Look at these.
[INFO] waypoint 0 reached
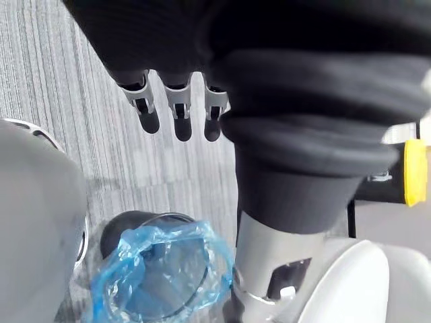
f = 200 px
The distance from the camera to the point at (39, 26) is 19 in.
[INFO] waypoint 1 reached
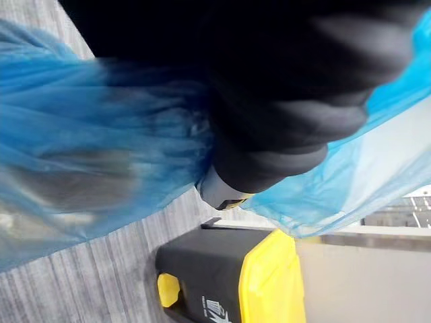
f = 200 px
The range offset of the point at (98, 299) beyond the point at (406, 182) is 17 in.
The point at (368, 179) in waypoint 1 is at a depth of 6 in.
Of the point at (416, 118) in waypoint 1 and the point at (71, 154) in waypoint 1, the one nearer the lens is the point at (71, 154) in waypoint 1.
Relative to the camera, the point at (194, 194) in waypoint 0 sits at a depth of 29 in.
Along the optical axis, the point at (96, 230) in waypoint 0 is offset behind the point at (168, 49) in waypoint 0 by 19 in.
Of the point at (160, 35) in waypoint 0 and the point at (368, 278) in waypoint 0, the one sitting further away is the point at (368, 278) in waypoint 0.
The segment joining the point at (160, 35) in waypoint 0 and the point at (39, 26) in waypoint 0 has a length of 26 in.
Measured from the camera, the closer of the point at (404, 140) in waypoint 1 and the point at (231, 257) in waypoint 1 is the point at (404, 140) in waypoint 1.
